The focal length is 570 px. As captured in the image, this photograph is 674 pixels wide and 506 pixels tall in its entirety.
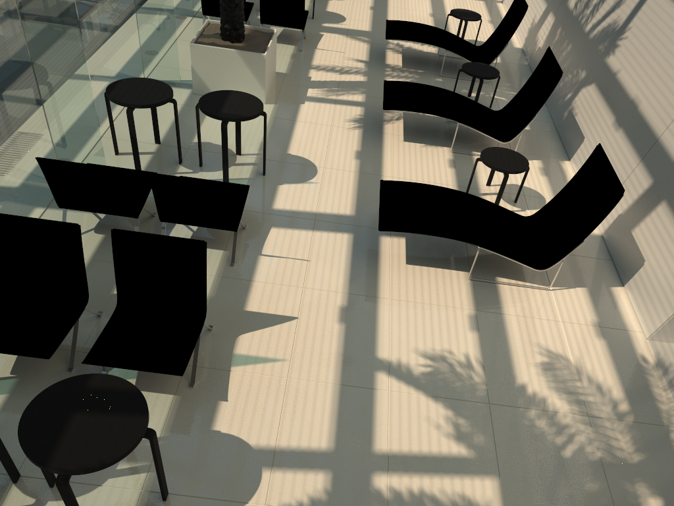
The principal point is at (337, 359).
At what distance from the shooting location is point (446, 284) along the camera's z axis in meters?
5.65

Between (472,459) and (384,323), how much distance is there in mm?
1511

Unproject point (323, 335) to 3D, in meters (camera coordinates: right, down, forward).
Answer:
(-0.12, -0.21, 4.97)

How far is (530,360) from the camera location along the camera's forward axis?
5046mm

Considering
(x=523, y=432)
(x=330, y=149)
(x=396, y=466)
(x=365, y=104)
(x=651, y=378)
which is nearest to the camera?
(x=396, y=466)

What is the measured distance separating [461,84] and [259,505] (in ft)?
26.4

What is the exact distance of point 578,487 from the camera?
4189 mm

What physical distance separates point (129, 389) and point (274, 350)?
1588 millimetres

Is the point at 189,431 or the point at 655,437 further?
the point at 655,437

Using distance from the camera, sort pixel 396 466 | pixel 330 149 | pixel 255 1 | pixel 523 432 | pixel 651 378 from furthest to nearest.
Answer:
pixel 255 1
pixel 330 149
pixel 651 378
pixel 523 432
pixel 396 466

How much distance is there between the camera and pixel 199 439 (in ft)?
13.5

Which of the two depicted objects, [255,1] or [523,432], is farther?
[255,1]

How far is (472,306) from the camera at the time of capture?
5464mm

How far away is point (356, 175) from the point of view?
6885mm

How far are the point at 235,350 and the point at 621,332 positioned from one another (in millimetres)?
3609

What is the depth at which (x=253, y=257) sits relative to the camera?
5600mm

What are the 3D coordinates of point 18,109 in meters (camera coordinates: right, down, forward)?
(-2.80, -2.20, 5.05)

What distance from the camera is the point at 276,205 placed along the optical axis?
626 cm

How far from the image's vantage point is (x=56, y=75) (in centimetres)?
523

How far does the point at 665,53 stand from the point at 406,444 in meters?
5.50

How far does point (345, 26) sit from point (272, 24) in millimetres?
1858

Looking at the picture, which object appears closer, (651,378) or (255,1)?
(651,378)

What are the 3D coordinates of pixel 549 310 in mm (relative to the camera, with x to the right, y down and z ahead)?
(2058, -475, 5545)
